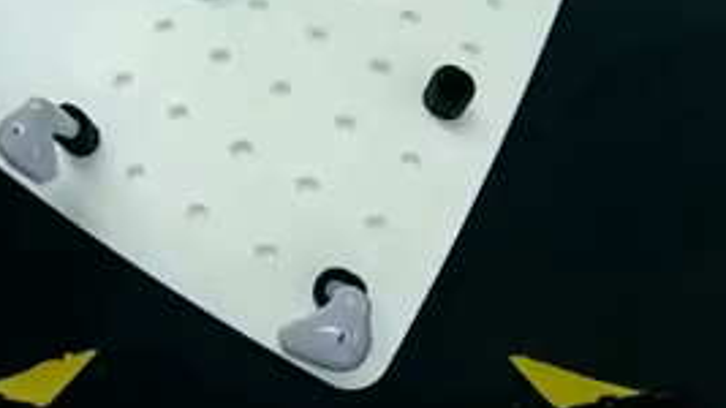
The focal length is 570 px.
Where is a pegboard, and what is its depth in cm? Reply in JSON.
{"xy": [262, 9], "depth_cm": 16.4}
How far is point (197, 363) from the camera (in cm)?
13.9
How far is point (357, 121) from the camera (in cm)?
15.4
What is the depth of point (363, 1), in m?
0.166
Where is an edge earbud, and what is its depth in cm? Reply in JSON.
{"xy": [330, 335], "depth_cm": 10.5}
